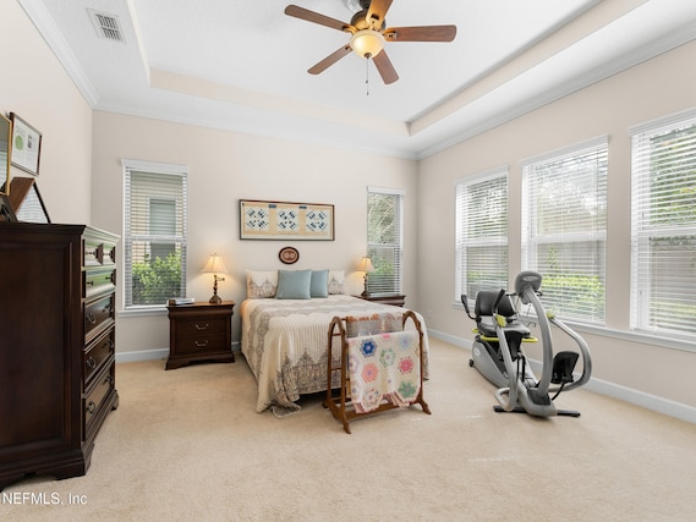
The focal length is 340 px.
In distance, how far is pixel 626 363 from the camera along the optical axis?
3.00 metres

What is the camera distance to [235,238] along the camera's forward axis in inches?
181

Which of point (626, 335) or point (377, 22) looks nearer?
point (377, 22)

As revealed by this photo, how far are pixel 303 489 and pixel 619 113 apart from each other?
393cm

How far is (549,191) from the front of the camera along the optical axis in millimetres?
3770

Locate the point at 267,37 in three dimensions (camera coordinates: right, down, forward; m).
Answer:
(-0.73, -2.02, 3.05)

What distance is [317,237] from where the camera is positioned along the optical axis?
5.07 m

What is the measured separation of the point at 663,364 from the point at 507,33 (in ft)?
10.1

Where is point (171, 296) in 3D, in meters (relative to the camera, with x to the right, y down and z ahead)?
(-2.27, 0.46, 4.33)

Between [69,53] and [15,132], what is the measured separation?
4.07ft

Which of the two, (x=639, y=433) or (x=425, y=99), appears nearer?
(x=639, y=433)

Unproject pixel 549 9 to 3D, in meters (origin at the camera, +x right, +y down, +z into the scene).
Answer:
(1.61, -2.01, 2.70)

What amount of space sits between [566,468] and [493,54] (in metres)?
3.51

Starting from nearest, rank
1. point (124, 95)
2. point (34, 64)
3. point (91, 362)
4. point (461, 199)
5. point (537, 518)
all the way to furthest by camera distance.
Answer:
point (537, 518) → point (91, 362) → point (34, 64) → point (124, 95) → point (461, 199)

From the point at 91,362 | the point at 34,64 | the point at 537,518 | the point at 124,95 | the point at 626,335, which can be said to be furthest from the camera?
the point at 124,95

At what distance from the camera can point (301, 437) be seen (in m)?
2.34

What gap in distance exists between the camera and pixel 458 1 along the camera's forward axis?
2.64 metres

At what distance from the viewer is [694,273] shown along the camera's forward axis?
105 inches

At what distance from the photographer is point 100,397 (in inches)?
91.4

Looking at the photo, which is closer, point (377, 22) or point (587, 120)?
point (377, 22)

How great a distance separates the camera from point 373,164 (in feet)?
18.2

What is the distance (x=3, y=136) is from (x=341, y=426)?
2.90 metres

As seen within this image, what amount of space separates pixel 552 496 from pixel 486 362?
176cm
